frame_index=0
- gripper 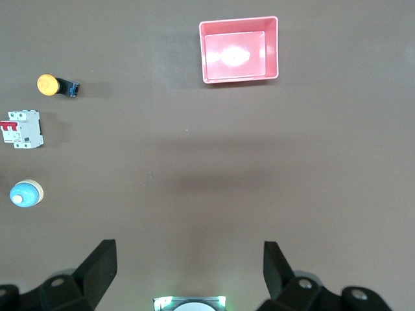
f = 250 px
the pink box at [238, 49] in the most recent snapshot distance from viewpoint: 526 millimetres
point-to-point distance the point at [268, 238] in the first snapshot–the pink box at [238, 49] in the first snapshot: 461 millimetres
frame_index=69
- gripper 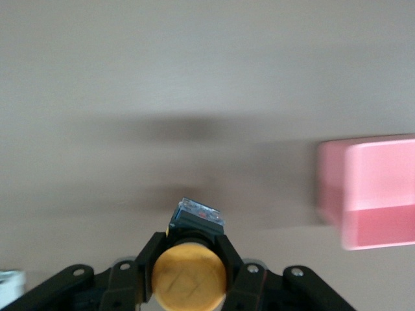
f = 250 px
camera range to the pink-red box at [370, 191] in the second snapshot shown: 315 millimetres
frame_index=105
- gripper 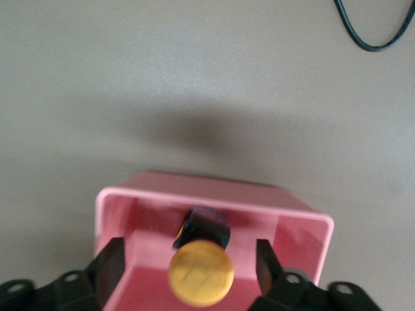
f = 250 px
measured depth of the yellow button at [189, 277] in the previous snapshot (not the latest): 126 millimetres
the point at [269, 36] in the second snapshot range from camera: 279 millimetres
